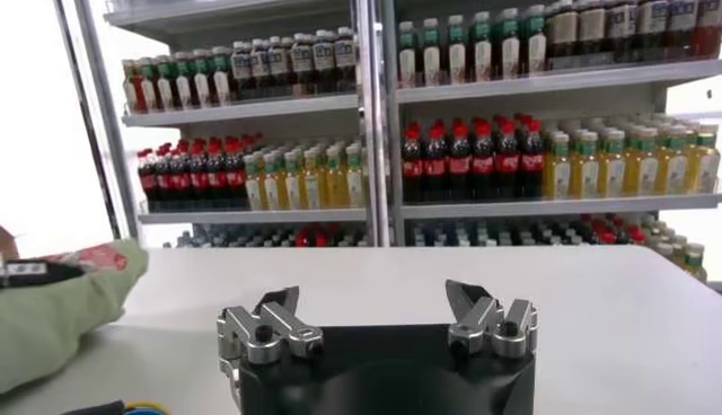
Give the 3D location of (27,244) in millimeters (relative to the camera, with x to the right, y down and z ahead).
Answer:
(-2155, 225, 2339)

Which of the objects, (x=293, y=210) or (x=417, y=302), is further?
(x=293, y=210)

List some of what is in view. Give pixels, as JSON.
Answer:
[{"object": "shirt", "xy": [55, 310]}]

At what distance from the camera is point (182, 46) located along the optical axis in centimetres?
155.3

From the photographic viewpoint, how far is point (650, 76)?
968mm

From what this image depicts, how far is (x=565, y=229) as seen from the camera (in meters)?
1.242

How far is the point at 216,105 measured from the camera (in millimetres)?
1272

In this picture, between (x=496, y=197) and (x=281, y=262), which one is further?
(x=496, y=197)

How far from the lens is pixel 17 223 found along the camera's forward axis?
2.316 metres

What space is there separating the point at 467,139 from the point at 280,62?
2.132 ft

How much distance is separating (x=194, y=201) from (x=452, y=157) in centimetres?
93.0

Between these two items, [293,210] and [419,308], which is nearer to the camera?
[419,308]

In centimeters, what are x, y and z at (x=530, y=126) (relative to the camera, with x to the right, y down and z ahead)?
(49.0, -24.2, 108.5)

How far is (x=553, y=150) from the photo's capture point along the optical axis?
1080mm

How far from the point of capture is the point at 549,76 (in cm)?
102.8

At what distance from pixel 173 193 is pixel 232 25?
2.216 ft

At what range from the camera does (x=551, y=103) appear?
131.7 centimetres

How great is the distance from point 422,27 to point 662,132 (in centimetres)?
73.4
